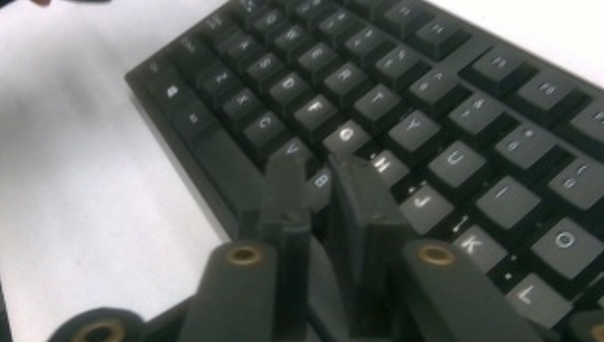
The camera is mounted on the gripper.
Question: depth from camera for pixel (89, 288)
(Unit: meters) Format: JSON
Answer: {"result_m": 0.169}

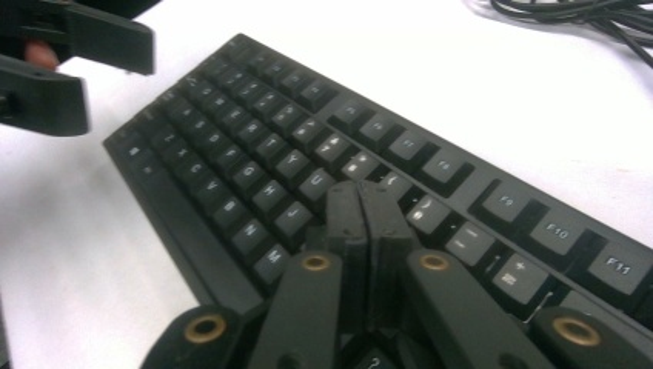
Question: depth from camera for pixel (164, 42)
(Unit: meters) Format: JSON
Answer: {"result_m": 0.317}

